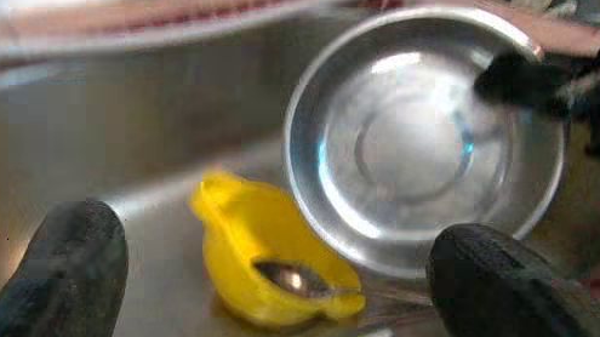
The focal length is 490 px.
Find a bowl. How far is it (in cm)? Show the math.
Pixel: (399, 156)
Edge pixels: (292, 191), (502, 105)
Size in pixels = √((502 − 292)² + (191 − 105)²) = 227 px
Real size ≈ 13.2 cm
Distance from the camera = focal length × real size ÷ size in pixels = 490 × 13.2 ÷ 227 = 28.5 cm
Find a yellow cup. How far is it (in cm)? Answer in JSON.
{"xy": [253, 221], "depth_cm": 37.8}
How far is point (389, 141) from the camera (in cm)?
30.6
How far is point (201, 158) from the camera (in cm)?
47.7
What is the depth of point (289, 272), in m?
0.36
